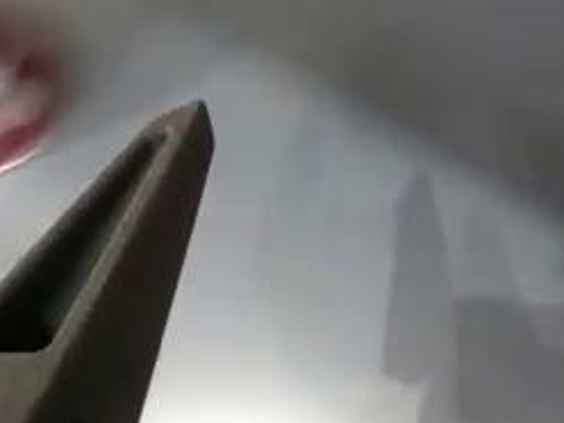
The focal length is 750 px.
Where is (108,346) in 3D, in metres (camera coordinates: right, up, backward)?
(-0.019, -0.015, -0.092)

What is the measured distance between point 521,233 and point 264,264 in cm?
9.1

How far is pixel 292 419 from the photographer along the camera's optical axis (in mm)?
251

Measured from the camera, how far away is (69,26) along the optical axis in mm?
326

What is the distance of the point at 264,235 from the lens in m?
0.274

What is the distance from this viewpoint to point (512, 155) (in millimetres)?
260

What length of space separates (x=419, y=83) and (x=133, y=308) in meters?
0.202

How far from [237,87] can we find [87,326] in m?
0.218

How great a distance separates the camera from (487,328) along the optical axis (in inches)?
9.59

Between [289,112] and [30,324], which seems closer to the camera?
[30,324]

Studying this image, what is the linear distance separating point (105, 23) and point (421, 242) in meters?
0.161

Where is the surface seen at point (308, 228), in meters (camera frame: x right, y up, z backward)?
(0.010, -0.006, -0.271)

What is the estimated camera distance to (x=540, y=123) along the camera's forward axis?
0.262m

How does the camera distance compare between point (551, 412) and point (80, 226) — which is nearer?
point (80, 226)

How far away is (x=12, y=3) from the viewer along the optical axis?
33.6 centimetres

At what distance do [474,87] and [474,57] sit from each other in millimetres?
13

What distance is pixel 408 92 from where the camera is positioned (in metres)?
0.278

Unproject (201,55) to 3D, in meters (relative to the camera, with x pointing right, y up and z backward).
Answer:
(-0.031, 0.062, -0.305)

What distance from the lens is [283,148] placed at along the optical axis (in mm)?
283
